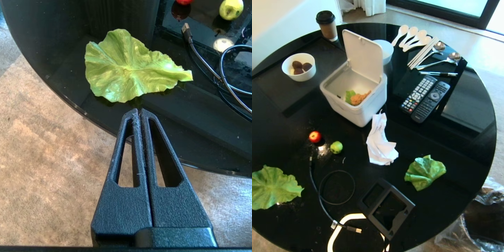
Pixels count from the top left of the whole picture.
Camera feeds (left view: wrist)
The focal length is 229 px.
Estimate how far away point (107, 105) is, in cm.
33.4
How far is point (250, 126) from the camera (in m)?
0.318
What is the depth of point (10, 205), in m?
0.709
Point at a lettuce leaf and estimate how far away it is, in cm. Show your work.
Position in the image: (126, 68)
Edges: (125, 29), (144, 94)
Apparent span = √((144 - 125)² + (94 - 29)²) = 68 px
Actual span ≈ 10.2 cm
Distance = focal length × actual span / apparent span = 229 × 10.2 / 68 = 34.3 cm
